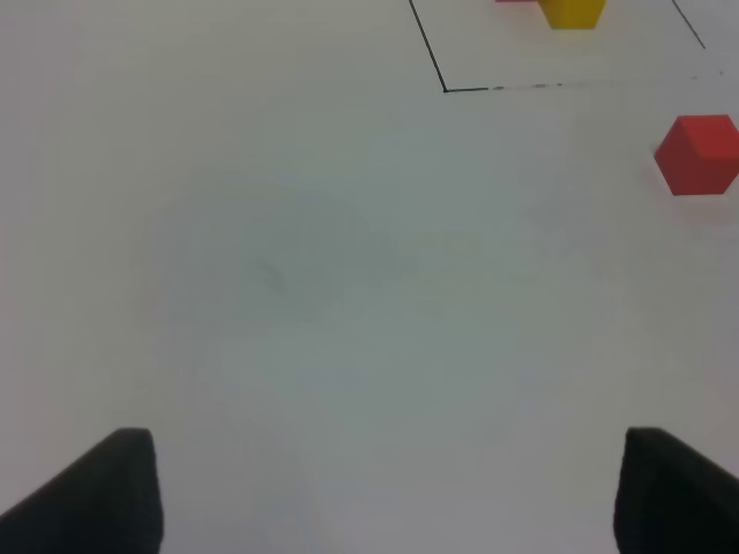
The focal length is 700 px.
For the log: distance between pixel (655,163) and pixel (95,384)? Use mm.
~397 mm
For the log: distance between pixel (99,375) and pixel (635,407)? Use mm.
~291 mm
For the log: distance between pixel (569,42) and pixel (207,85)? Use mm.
~293 mm
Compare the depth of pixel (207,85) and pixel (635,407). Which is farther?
Pixel (207,85)
